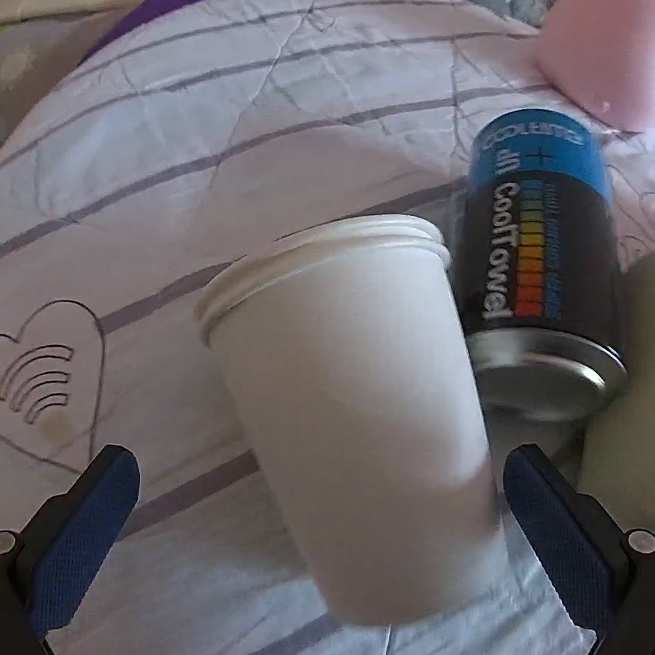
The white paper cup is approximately 0.056 m in width.
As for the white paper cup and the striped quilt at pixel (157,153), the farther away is the striped quilt.
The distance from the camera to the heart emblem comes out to 0.137 m.
